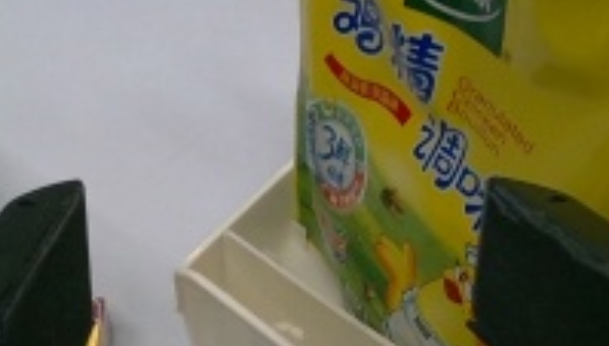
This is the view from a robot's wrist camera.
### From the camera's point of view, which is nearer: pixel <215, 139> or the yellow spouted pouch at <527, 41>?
yellow spouted pouch at <527, 41>

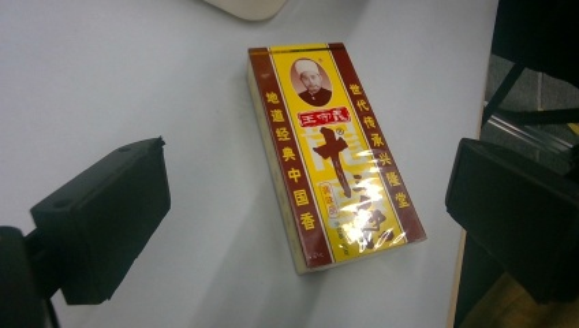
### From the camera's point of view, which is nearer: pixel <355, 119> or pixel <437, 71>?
pixel <355, 119>

